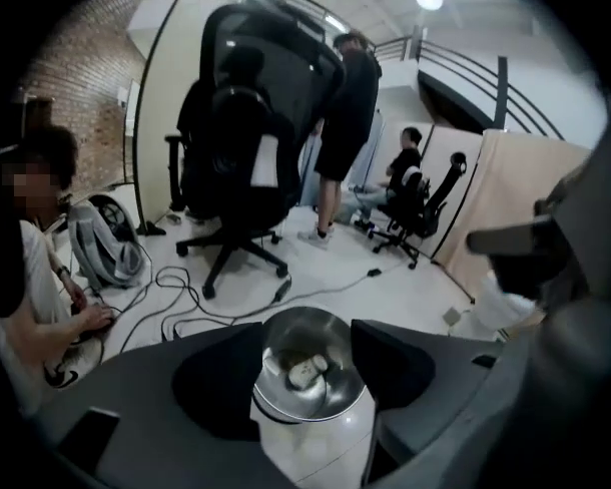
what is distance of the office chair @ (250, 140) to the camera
388mm
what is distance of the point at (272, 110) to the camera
368mm
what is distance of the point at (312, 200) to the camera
2103mm
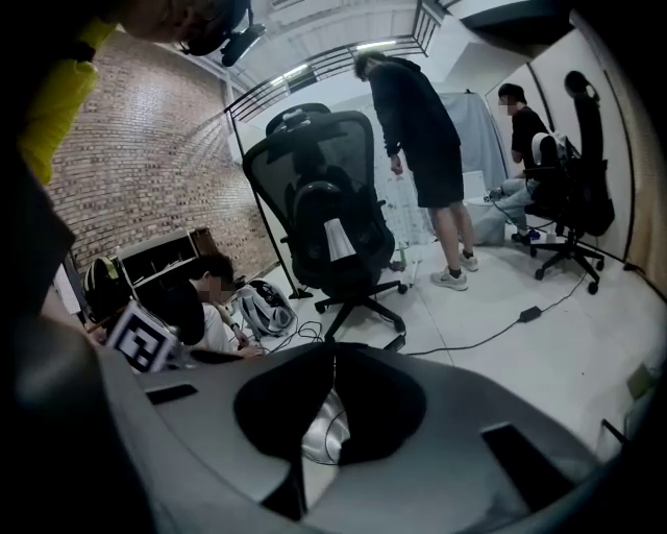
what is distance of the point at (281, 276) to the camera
2443mm
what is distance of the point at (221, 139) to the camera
2060mm
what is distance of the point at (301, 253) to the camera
695mm
